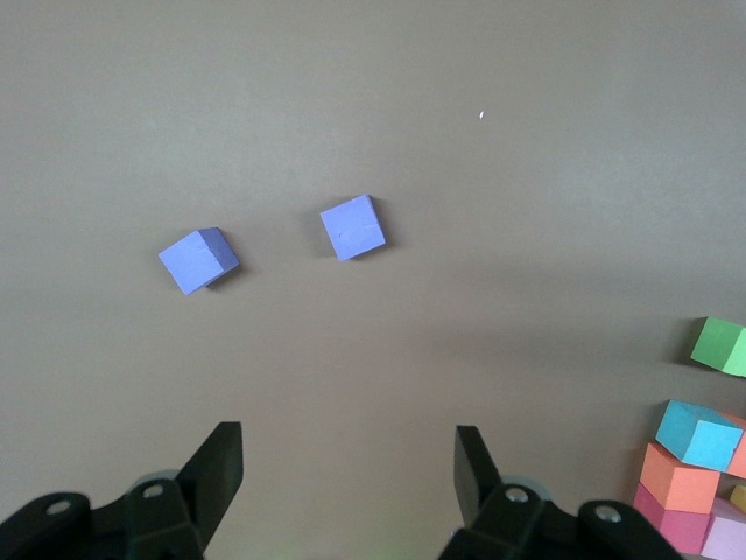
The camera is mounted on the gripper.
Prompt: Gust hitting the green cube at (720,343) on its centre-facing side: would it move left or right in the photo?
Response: right

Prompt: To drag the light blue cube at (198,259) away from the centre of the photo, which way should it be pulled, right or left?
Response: left

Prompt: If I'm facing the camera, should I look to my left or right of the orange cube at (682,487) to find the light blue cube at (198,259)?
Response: right

